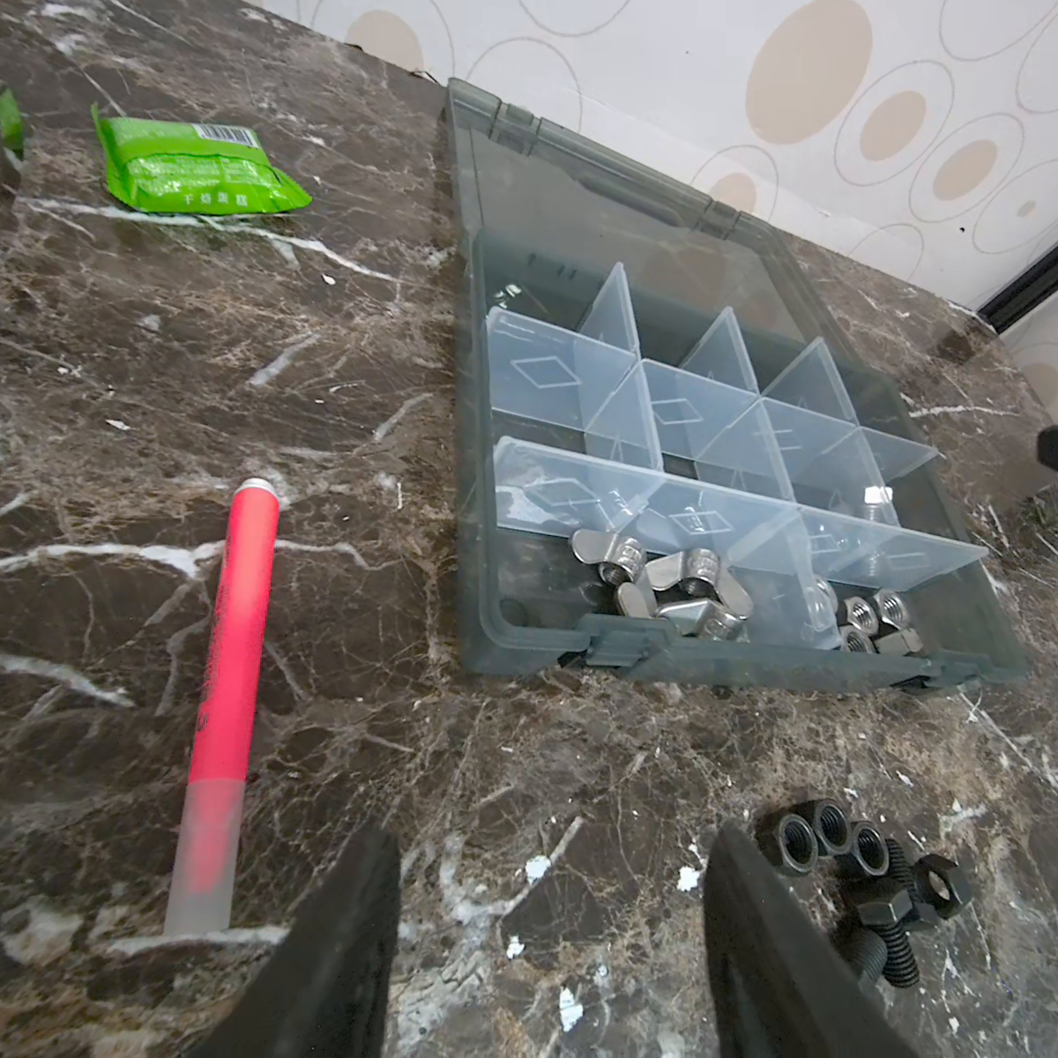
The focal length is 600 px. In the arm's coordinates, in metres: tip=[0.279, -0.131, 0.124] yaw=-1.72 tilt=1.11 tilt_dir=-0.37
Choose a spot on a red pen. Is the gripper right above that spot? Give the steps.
Red pen: pixel (200, 887)
Where the gripper would land: (387, 914)
Offset right in the image ≈ -0.052 m
Offset up in the image ≈ 0.004 m
Image right, in the arm's axes = (cos(yaw), sin(yaw)) = (cos(-1.72), sin(-1.72)) = (-0.149, -0.989)
Image up, in the arm's axes = (-sin(yaw), cos(yaw)) = (0.989, -0.149)
Move = offset right × image right + offset up × image up = -0.052 × (-0.149, -0.989) + 0.004 × (0.989, -0.149) = (0.012, 0.051) m
New position = tip + move = (0.279, -0.131) + (0.012, 0.051) = (0.291, -0.080) m
Length of the move = √(0.012² + 0.051²) = 0.052 m
Lined up (within 0.02 m)? 0.052 ≥ 0.02, so no
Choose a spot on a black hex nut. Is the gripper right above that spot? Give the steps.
Black hex nut: pixel (941, 879)
Where the gripper would land: (387, 914)
Offset right in the image ≈ 0.238 m
Offset up in the image ≈ 0.015 m
Image right, in the arm's axes = (cos(yaw), sin(yaw)) = (cos(-1.72), sin(-1.72)) = (-0.149, -0.989)
Image up, in the arm's axes = (-sin(yaw), cos(yaw)) = (0.989, -0.149)
Move = offset right × image right + offset up × image up = 0.238 × (-0.149, -0.989) + 0.015 × (0.989, -0.149) = (-0.021, -0.238) m
New position = tip + move = (0.279, -0.131) + (-0.021, -0.238) = (0.258, -0.369) m
Length of the move = √((-0.021)² + (-0.238)²) = 0.239 m
Lined up (within 0.02 m)? 0.239 ≥ 0.02, so no
